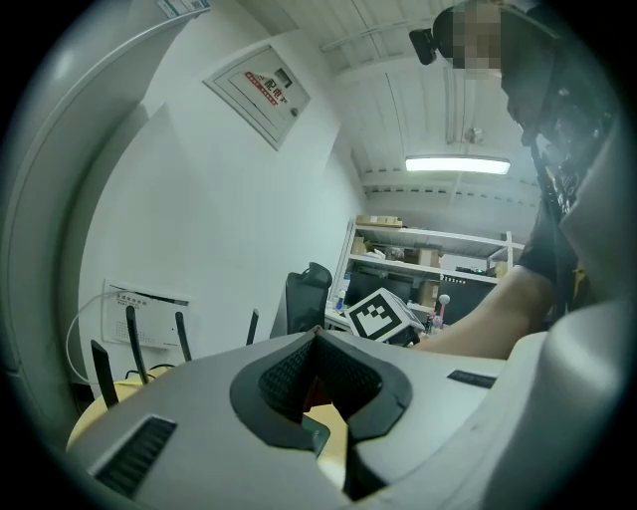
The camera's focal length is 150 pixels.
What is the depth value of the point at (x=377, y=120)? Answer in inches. The camera is 52.6 inches from the point at (x=377, y=120).
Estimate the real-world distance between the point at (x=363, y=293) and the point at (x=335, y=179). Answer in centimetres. Just about 128.8 centimetres.
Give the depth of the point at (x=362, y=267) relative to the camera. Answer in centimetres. 233.6 centimetres from the camera.
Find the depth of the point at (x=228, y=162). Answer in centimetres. Somewhere near 49.5 centimetres.
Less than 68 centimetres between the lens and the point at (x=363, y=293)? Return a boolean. false
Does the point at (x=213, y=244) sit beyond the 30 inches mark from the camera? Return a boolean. false
